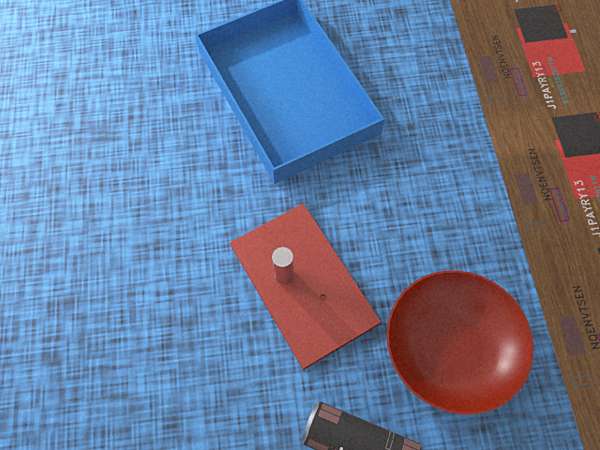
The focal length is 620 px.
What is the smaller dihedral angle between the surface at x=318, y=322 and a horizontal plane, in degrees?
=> 0
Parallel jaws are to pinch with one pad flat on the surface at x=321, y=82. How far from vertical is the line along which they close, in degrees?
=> 0
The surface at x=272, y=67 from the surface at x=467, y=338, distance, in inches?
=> 19.9
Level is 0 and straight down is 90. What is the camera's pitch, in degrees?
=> 66
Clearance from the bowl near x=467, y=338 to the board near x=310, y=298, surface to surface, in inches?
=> 0.9
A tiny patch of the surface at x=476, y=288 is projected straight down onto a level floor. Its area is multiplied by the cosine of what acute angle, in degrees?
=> 51
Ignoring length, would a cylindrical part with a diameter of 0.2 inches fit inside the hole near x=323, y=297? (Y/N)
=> Y
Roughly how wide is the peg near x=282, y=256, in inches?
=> 1.0
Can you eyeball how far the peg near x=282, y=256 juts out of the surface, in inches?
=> 2.7
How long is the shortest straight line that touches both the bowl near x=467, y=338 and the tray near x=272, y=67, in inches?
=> 9.0
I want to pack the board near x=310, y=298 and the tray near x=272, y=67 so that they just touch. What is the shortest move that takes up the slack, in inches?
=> 2.0
